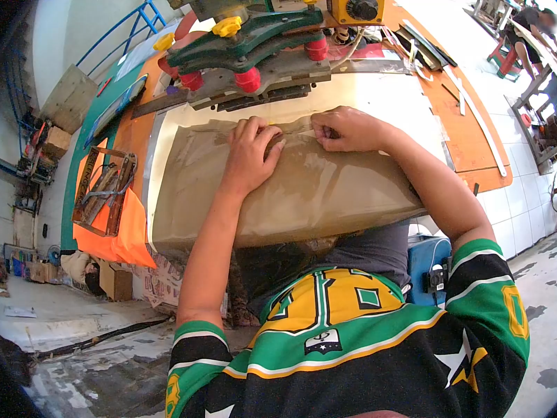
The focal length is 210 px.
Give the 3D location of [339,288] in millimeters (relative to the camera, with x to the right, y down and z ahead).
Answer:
(110, 147, 363)

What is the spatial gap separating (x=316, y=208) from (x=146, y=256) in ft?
1.456

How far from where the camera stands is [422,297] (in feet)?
1.832

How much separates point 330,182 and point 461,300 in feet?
0.992

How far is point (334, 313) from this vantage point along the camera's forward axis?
1.026 ft

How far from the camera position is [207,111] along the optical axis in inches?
18.88

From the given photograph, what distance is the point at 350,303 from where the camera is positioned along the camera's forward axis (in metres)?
0.324

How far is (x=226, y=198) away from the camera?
36.4 cm

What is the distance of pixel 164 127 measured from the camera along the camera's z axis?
1.646 feet

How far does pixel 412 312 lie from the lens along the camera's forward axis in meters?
0.235

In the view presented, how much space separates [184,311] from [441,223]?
483 mm

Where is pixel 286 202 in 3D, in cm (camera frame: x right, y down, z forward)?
(1.4, -1.1, 39.5)

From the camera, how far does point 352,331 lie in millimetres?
243

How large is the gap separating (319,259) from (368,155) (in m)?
0.256

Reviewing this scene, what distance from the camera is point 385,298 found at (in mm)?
341

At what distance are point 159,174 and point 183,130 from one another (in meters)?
0.125

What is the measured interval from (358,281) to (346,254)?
108 mm

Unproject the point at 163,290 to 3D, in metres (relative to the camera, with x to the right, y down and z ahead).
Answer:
(-0.651, 0.455, 1.012)
